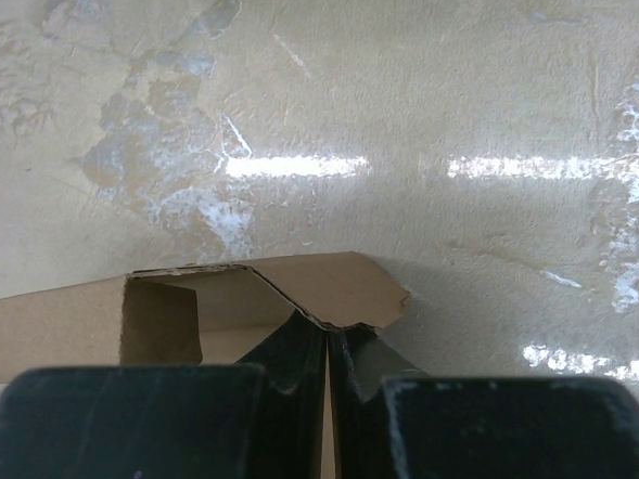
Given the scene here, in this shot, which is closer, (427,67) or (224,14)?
(427,67)

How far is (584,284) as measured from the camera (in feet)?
0.447

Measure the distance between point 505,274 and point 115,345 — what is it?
121 mm

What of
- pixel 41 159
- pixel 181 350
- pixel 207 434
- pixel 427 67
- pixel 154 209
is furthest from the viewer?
pixel 41 159

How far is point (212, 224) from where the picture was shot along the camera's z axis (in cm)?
19.0

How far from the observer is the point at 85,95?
0.214m

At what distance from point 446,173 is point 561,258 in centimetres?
4.7

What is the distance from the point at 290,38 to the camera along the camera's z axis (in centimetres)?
17.1

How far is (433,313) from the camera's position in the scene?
15.5cm

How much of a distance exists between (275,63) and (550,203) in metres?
0.117

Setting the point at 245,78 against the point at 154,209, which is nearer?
the point at 245,78

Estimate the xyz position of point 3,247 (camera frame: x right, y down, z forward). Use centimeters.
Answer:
(-18.0, 0.5, 24.4)

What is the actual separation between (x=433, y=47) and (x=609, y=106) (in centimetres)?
6.0

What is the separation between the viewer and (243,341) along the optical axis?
0.185m

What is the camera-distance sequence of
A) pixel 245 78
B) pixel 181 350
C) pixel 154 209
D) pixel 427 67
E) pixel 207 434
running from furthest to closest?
pixel 154 209 > pixel 245 78 > pixel 427 67 > pixel 181 350 > pixel 207 434

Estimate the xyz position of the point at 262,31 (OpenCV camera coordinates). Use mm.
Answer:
(-24, -85, 176)

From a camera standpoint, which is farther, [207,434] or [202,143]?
[202,143]

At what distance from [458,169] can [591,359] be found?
7.7 cm

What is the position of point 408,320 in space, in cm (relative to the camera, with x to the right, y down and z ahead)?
(3.3, 3.0, 15.9)

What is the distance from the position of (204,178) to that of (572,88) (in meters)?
0.145

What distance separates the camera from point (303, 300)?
10.2 centimetres

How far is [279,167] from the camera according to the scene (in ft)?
0.577

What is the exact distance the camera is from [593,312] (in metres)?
0.135
